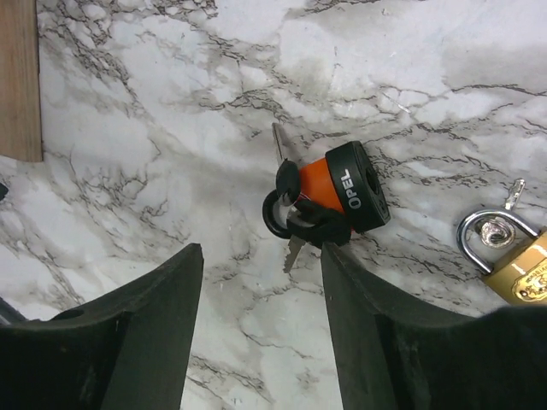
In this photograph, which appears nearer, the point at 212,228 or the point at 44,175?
the point at 212,228

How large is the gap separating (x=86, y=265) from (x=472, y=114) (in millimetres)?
331

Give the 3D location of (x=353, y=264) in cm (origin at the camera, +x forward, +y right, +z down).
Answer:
(11.4, 2.6, 2.0)

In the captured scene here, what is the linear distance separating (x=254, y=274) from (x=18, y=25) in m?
0.294

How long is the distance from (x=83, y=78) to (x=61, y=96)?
0.034 meters

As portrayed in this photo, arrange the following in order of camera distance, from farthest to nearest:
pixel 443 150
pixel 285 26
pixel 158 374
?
pixel 285 26, pixel 443 150, pixel 158 374

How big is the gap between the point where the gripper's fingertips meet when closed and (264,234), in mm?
74

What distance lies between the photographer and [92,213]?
299 millimetres

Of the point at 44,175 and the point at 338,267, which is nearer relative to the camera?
the point at 338,267

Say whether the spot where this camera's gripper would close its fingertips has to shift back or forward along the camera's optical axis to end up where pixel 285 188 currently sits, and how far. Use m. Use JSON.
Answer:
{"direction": "forward", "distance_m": 0.033}

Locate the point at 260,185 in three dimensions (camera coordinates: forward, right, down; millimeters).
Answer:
(218, -10, -14)

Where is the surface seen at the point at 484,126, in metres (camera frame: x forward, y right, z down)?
(0.159, 0.100, -0.038)

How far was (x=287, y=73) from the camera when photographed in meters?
0.198

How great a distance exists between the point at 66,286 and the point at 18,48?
0.225 metres

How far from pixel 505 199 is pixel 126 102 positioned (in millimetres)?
260

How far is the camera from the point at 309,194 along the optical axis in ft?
0.592

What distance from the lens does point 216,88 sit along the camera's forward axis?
0.724 feet

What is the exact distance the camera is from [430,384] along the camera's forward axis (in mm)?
53

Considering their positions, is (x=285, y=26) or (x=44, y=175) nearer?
(x=285, y=26)

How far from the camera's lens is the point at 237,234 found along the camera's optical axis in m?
0.233

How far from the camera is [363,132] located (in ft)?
0.604

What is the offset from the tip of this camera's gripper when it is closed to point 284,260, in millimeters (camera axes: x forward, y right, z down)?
(71, 12, 15)

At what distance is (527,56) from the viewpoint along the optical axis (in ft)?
0.484

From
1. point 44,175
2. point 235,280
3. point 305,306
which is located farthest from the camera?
point 44,175

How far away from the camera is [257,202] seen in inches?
8.72

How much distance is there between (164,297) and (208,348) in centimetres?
18.9

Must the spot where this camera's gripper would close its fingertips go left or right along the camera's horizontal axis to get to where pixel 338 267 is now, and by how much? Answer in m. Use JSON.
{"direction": "right", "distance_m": 0.027}
